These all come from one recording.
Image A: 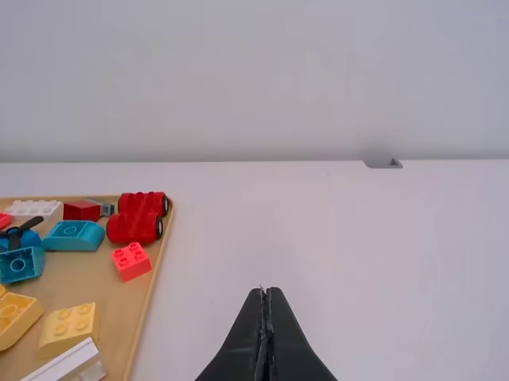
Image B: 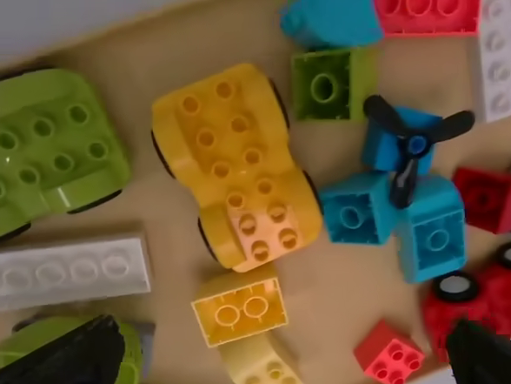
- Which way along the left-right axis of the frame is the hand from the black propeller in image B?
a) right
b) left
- b
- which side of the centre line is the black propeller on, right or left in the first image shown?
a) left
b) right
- a
